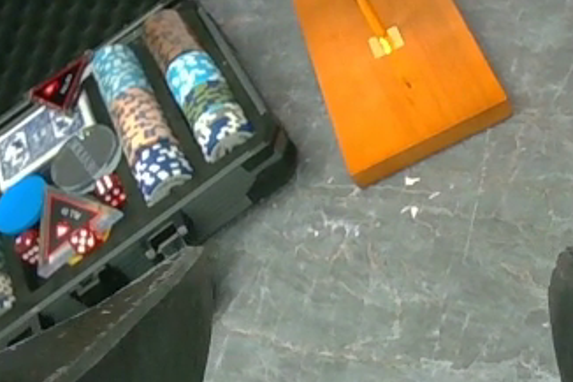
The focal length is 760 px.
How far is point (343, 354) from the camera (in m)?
0.476
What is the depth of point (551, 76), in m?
0.534
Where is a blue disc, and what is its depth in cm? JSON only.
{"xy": [21, 203], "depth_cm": 57.7}
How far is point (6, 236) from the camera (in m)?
0.567
